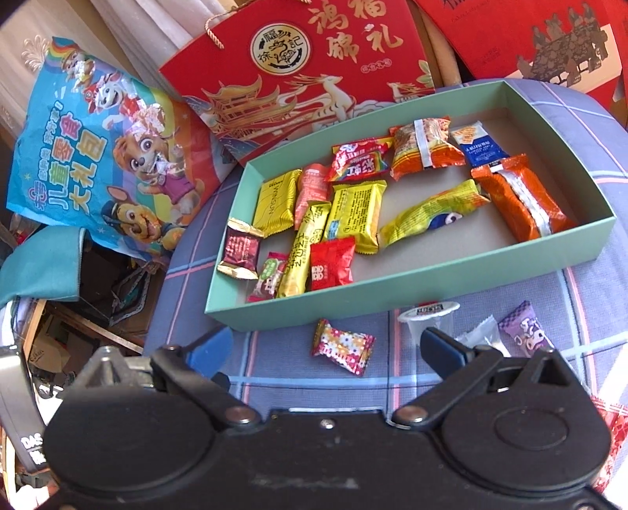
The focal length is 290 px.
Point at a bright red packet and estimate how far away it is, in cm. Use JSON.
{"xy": [330, 257], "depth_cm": 28.0}
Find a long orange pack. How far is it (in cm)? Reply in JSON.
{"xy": [524, 202], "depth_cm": 21.2}
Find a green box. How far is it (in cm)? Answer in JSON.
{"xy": [487, 243], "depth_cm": 23.5}
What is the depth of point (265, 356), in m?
0.282
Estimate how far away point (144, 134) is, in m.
0.393
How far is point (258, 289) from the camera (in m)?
0.309
